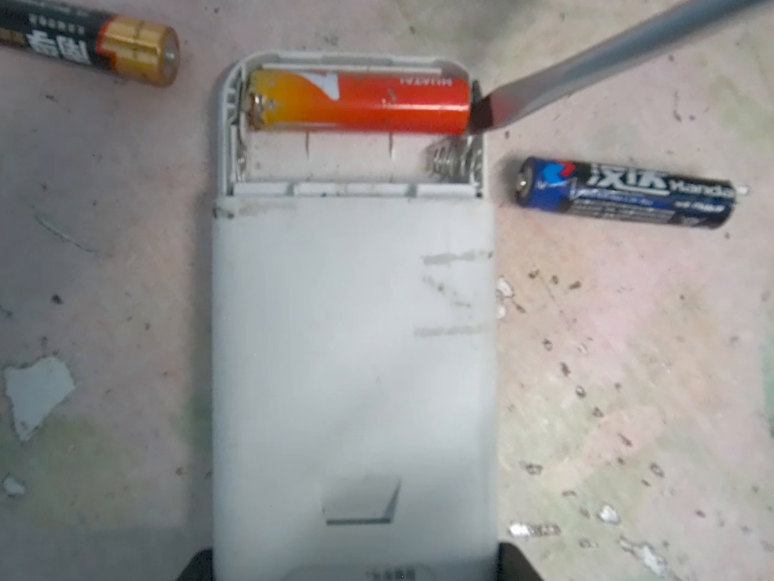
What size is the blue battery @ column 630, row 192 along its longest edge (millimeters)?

About 45 mm.

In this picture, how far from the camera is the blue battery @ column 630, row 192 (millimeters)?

About 94 mm.

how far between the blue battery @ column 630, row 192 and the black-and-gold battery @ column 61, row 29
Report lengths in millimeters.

About 117 mm.

